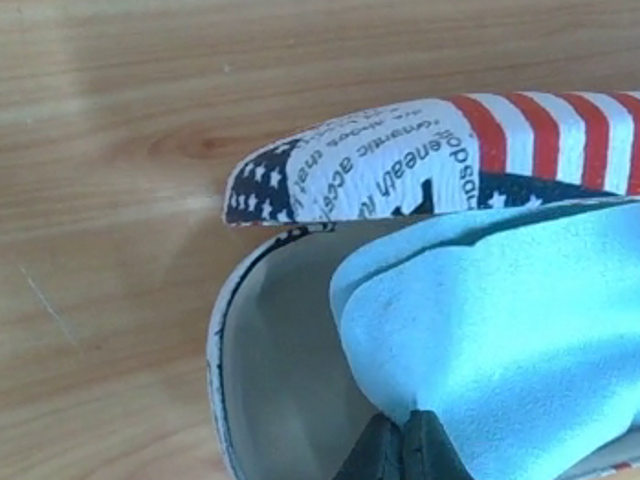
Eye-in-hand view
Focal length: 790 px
The estimated depth of the surface at 204,240 from the camera is 0.16m.
The distance from the camera to the surface at 116,233 is 0.15m.
The z-distance from the camera to the surface at 387,41 is 0.16m.
The camera is separated from the surface at 373,378 by 0.14m.
The surface at 116,2 appears at a camera distance of 0.14m.
The photo places the surface at 123,88 at a depth of 0.14m.
The surface at 72,325 is at a depth of 0.15m.
